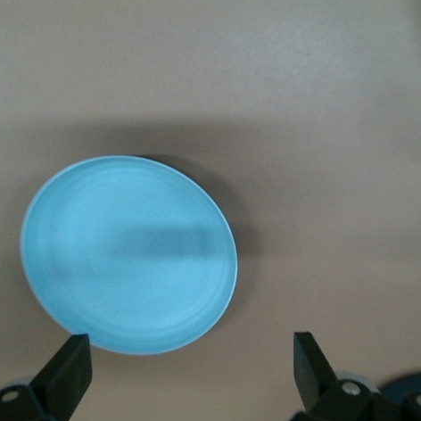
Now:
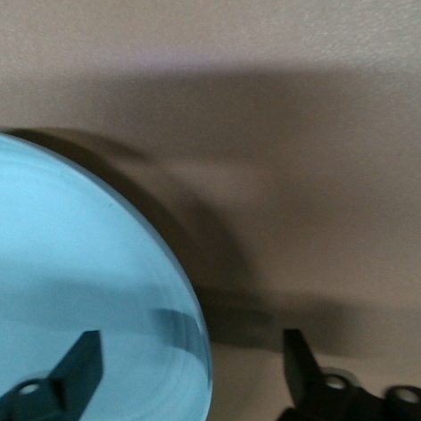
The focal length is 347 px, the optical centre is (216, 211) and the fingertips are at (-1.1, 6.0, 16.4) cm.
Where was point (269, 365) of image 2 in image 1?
[260, 264]
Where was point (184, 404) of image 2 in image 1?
[219, 290]
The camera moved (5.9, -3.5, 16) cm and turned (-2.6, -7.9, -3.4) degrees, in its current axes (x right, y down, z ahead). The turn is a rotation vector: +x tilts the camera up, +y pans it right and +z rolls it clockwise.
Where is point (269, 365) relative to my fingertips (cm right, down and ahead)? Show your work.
Match in image 1: (260, 264)
Lens distortion: small
With the camera's turn undone = (260, 264) rotated by (2.6, 7.9, 3.4) degrees = (306, 253)
Shift in y = 253 - 365 = -112 px
Pixels from centre = 253 - 211 = 42 px
Depth = (focal length * move down - pixels from centre * move ahead) / shift = (347 * (-3.5) - 42 * 16) / (-112) = (-1214.5 - 672) / (-112) = -1886.5 / (-112) = 16.8 cm
Right of the camera = (x - centre x) * depth / focal length = (269 - 216) * 16.8 / 347 = 2.6 cm
Down from the camera = (y - centre y) * depth / focal length = (365 - 211) * 16.8 / 347 = 7.5 cm
Offset = (right, down, depth) - fingertips = (2.6, 7.5, 16.8) - (-1.1, 6.0, 16.4) = (3.7, 1.5, 0.4) cm
Between the fingers? maybe
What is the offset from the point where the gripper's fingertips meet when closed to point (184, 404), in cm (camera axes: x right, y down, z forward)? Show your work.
Match in image 1: (219, 290)
Lens distortion: small
With the camera's turn undone = (219, 290) rotated by (2.6, 7.9, 3.4) degrees = (263, 276)
Shift in y = 276 - 404 = -128 px
Pixels from centre = 276 - 211 = 65 px
Depth = (focal length * move down - pixels from centre * move ahead) / shift = (347 * (-3.5) - 65 * 16) / (-128) = (-1214.5 - 1040) / (-128) = -2254.5 / (-128) = 17.6 cm
Right of the camera = (x - centre x) * depth / focal length = (184 - 216) * 17.6 / 347 = -1.6 cm
Down from the camera = (y - centre y) * depth / focal length = (404 - 211) * 17.6 / 347 = 9.8 cm
Offset = (right, down, depth) - fingertips = (-1.6, 9.8, 17.6) - (-1.1, 6.0, 16.4) = (-0.5, 3.8, 1.2) cm
Between the fingers? no
